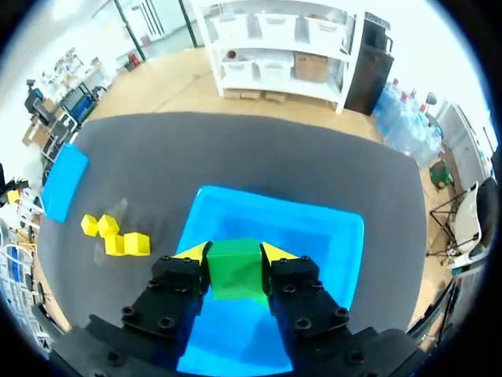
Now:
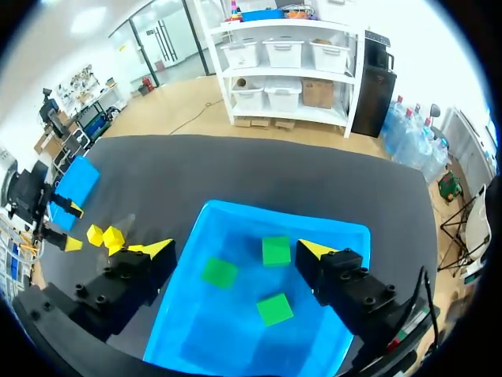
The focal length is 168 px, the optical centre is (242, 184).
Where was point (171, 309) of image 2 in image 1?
hidden
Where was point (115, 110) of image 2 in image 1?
[101, 89]
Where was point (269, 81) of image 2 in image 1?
[261, 53]
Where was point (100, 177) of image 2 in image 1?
[89, 163]
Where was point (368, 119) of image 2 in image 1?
[362, 97]
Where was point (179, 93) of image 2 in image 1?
[167, 66]
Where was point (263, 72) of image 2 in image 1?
[255, 44]
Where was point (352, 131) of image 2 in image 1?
[345, 107]
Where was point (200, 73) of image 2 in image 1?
[188, 45]
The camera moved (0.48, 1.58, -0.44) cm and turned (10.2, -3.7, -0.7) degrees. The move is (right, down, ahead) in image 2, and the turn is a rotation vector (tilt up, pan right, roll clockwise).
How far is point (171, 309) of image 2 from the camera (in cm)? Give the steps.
Same point in image 1: hidden, so can't triangulate
Depth ≈ 12.0 cm
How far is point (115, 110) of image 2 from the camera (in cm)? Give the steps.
Same point in image 1: (101, 89)
Lens distortion: too large to triangulate
Depth ≈ 290.2 cm
